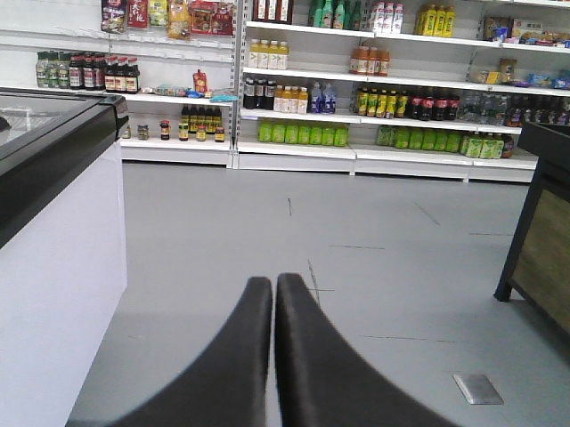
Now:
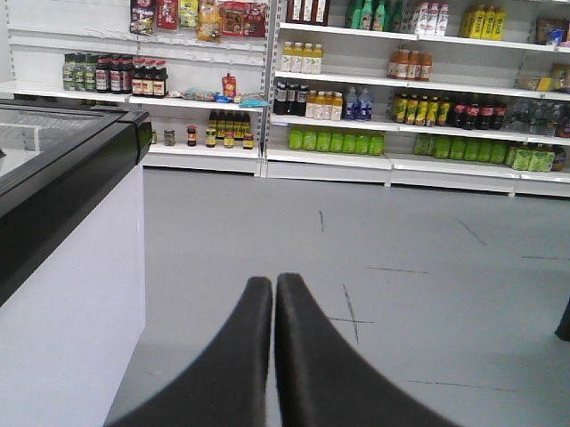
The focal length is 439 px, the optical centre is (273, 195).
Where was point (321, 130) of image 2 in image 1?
[288, 123]
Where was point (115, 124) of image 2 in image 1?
[96, 106]
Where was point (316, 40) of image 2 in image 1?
[281, 38]
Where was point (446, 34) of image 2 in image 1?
[402, 31]
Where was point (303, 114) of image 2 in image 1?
[271, 108]
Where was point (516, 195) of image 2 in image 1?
[469, 180]
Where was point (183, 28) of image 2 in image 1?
[153, 26]
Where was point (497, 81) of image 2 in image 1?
[450, 75]
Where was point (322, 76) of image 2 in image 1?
[288, 72]
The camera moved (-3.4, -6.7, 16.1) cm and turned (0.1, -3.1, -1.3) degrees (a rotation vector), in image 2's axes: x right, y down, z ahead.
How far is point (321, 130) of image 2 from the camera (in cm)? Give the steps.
In image 1: (288, 123)
Lens distortion: small
Without the rotation = (288, 123) rotated by (-0.1, 3.1, 1.3) degrees = (313, 124)
Shift in x = 313 - 321 = -8 px, too small to triangulate
Depth by eye ~ 311.9 cm
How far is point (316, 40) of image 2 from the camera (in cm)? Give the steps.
In image 1: (281, 38)
Lens distortion: small
Without the rotation = (281, 38) rotated by (-0.1, 3.1, 1.3) degrees = (308, 39)
Shift in x = 308 - 316 = -8 px, too small to triangulate
Depth by eye ~ 304.5 cm
